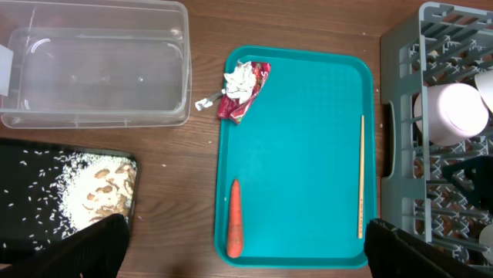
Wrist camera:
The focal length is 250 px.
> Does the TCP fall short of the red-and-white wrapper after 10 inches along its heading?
yes
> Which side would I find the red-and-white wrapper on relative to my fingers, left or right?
left
